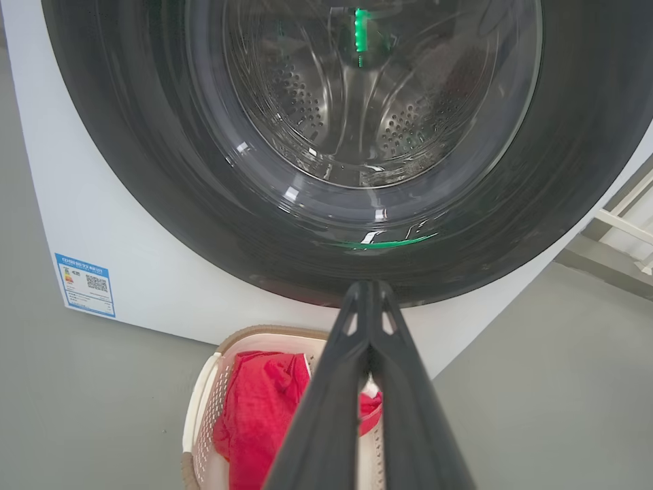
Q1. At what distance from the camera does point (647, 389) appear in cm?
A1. 85.1 cm

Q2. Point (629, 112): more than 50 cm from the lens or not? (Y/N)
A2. N

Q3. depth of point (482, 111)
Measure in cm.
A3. 30.4 cm

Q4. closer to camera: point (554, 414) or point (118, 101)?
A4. point (118, 101)

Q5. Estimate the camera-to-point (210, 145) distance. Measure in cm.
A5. 34.9 cm

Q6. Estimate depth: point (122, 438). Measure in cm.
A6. 45.3 cm

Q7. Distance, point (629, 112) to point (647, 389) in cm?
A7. 106.7 cm

